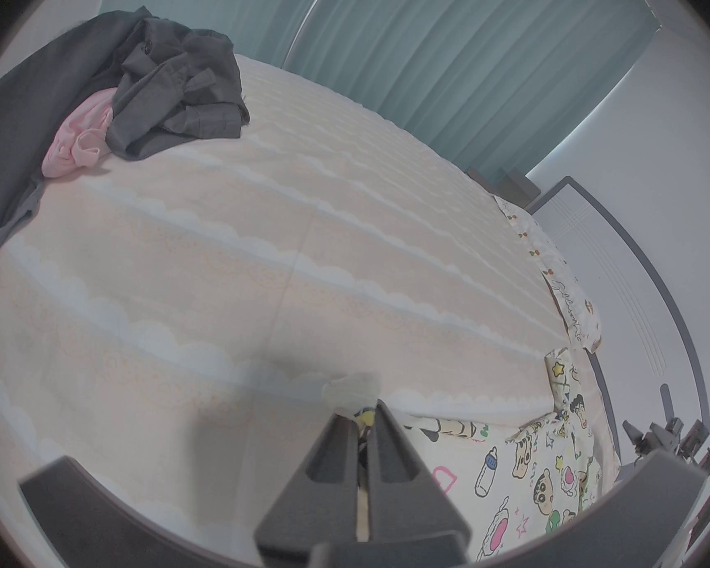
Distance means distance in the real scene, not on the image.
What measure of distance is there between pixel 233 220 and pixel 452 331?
200 millimetres

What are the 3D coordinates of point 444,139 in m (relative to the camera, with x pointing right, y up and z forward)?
(0.537, 0.881, 1.092)

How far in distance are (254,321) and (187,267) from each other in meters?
0.051

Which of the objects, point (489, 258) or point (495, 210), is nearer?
point (489, 258)

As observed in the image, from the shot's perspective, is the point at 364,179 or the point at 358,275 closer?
the point at 358,275

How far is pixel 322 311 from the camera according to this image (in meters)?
0.131

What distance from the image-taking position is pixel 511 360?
209mm

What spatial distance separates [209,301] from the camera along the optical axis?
0.101 metres

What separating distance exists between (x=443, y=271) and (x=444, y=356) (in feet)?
0.355

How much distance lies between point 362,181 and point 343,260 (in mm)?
154

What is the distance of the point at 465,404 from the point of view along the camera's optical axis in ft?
0.464

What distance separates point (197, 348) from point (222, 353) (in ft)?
0.042

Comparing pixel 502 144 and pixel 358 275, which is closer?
pixel 358 275

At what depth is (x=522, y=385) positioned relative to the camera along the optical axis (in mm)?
195

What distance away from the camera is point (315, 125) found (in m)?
0.323

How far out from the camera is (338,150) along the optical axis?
294 millimetres

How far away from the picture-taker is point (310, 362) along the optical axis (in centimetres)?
11.0

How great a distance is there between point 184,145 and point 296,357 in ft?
0.738

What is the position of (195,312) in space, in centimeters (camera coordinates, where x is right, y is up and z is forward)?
(-8.2, -1.4, 9.4)

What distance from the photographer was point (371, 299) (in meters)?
0.156

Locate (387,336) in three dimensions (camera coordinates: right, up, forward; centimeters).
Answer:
(2.2, -3.6, 14.4)

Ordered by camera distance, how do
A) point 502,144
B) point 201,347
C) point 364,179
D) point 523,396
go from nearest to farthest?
point 201,347 → point 523,396 → point 364,179 → point 502,144

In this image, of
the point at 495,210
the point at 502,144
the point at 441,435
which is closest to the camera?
the point at 441,435
